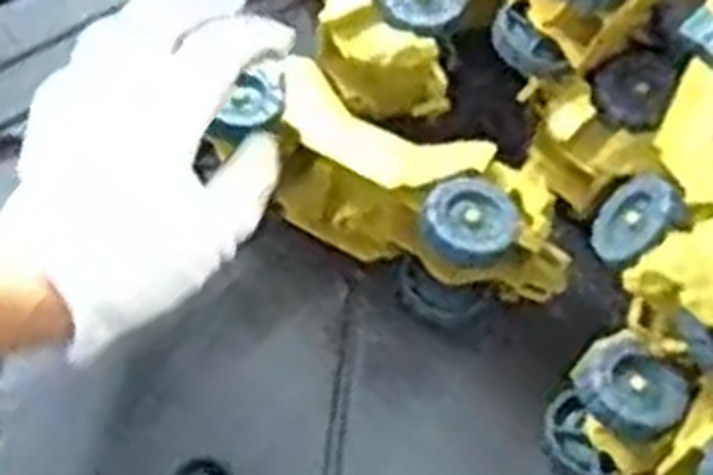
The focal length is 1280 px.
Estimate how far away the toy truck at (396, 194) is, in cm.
55.5
